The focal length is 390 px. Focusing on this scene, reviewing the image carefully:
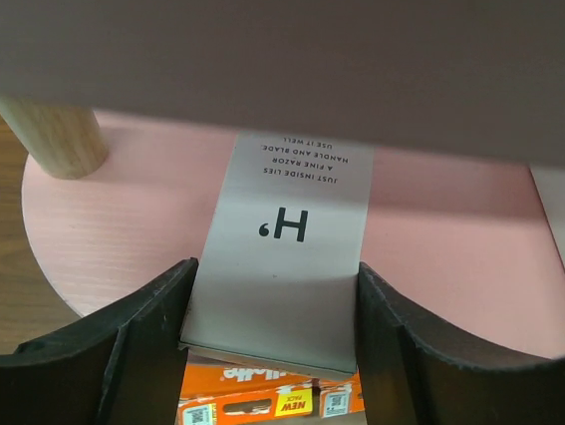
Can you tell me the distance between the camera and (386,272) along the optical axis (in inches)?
6.94

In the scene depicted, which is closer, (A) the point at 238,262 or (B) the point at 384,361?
(B) the point at 384,361

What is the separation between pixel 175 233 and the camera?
6.68 inches

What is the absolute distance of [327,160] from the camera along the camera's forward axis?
0.152 meters

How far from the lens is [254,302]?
0.126 metres

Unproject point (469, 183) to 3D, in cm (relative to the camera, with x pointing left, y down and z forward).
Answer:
(-10.2, -1.6, 20.6)

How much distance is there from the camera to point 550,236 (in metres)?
0.199

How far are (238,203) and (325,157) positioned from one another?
0.129 feet

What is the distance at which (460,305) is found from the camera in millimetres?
175

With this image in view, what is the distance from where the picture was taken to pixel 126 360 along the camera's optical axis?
8.5 cm

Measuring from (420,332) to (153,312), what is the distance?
0.065 m

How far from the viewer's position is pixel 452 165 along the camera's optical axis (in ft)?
0.690

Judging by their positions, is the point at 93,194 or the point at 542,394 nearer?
the point at 542,394

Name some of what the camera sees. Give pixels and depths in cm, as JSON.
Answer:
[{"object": "whitish-grey razor box", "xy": [293, 233], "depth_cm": 13.7}, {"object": "held box", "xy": [276, 292], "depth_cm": 12.7}, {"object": "pale wooden post", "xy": [53, 139], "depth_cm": 15.0}]

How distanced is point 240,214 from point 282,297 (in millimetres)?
33

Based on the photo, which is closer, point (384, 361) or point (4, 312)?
point (384, 361)

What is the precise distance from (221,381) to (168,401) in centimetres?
17.3

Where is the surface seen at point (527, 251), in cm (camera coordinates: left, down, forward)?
(-12.5, 2.0, 19.3)
